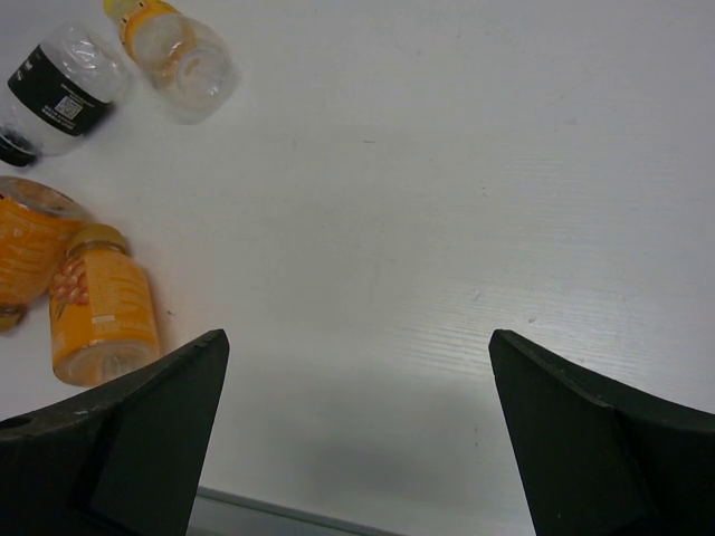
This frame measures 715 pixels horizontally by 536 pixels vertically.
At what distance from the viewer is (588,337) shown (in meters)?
0.281

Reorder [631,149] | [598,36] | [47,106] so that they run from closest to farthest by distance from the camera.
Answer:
1. [631,149]
2. [598,36]
3. [47,106]

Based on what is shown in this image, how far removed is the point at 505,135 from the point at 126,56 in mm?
359

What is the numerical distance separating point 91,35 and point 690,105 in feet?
1.542

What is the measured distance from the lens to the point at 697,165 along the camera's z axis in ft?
0.961

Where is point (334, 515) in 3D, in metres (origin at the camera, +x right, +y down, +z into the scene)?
(-0.018, 0.160, 0.285)

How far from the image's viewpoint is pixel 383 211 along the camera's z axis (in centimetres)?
32.8

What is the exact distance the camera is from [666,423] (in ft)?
0.216

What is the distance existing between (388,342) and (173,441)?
0.678 feet

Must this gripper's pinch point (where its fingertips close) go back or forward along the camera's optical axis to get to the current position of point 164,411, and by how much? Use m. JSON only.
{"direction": "back", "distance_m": 0.045}

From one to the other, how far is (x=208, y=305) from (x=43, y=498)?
28.1 centimetres

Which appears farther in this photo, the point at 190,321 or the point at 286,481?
the point at 190,321

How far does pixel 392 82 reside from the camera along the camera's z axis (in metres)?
0.353

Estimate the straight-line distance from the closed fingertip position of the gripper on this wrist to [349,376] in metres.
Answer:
0.163

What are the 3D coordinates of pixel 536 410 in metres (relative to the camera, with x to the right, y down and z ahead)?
(0.044, 0.035, 0.110)

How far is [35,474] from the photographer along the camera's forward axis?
0.063m

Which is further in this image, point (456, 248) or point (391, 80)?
point (391, 80)

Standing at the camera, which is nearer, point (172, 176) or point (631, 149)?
point (631, 149)

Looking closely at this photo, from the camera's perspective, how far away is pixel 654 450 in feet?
0.214

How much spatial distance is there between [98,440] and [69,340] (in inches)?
9.14

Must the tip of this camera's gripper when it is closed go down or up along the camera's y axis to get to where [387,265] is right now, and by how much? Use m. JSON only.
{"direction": "up", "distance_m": 0.027}

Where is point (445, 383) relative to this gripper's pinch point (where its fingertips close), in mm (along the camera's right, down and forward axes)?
(57, 51, 142)

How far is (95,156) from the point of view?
393 millimetres

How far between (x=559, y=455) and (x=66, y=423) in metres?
0.098

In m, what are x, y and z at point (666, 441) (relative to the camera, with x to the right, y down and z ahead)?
(0.044, 0.025, 0.063)

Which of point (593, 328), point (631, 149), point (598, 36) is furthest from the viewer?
point (598, 36)

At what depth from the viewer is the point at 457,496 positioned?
0.899ft
